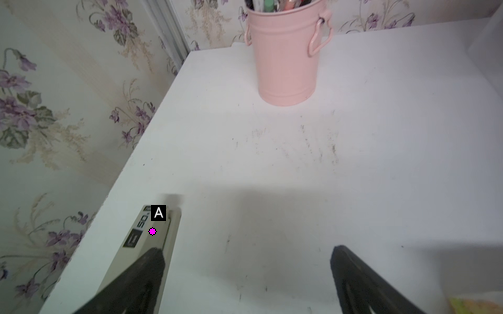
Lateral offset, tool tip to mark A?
left: 9.3cm

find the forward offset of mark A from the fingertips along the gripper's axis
5.9cm

